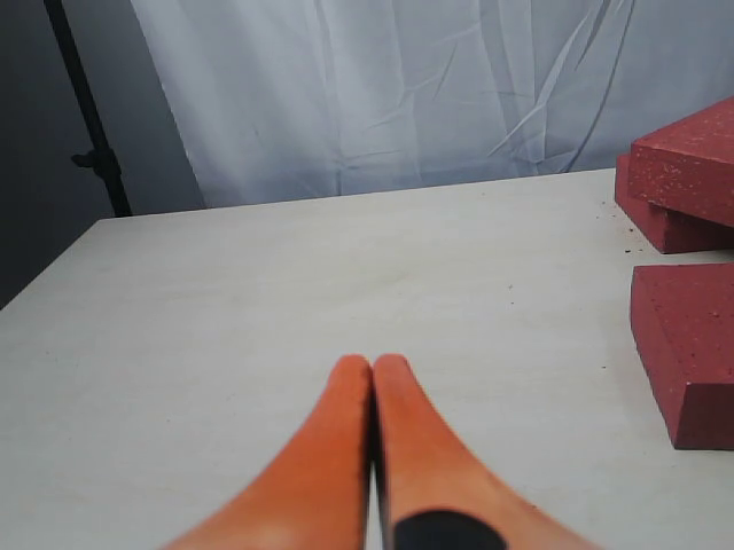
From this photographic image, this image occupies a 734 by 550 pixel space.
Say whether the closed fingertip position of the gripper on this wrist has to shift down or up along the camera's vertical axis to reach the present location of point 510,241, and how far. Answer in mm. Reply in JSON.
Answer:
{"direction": "up", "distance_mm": 40}

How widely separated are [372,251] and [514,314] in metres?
0.17

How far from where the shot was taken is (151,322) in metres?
0.52

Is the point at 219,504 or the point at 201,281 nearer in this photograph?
the point at 219,504

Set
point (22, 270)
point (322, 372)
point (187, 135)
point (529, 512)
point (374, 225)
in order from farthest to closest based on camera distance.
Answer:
point (22, 270) → point (187, 135) → point (374, 225) → point (322, 372) → point (529, 512)

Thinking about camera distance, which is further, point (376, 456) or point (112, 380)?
point (112, 380)

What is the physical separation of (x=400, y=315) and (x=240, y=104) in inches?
14.95

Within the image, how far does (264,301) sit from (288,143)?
27.2 cm

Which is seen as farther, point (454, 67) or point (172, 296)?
point (454, 67)

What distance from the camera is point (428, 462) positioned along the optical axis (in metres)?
0.08

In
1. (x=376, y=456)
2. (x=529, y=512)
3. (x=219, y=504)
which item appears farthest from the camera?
(x=219, y=504)

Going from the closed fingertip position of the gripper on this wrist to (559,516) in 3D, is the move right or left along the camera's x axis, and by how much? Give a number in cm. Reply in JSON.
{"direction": "right", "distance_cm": 9.9}

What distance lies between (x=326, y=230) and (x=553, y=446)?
36.4cm

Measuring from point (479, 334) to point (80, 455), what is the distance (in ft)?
0.97

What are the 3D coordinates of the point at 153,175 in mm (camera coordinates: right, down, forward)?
(-304, -106, 814)

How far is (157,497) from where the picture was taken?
34.5 centimetres

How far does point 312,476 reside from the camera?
2.89 inches

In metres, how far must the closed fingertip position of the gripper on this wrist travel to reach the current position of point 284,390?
0.31

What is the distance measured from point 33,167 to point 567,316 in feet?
2.56

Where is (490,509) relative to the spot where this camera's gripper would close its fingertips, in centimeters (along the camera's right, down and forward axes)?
(1.3, -0.2, -5.5)

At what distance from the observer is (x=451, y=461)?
7.7 cm

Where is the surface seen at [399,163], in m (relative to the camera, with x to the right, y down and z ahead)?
(0.044, -0.110, 0.718)

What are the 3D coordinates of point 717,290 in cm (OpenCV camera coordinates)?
(22.1, 2.6, 35.8)

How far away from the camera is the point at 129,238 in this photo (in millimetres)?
693

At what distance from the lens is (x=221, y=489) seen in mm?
342

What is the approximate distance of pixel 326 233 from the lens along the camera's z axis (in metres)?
0.63

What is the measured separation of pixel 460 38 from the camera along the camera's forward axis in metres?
0.64
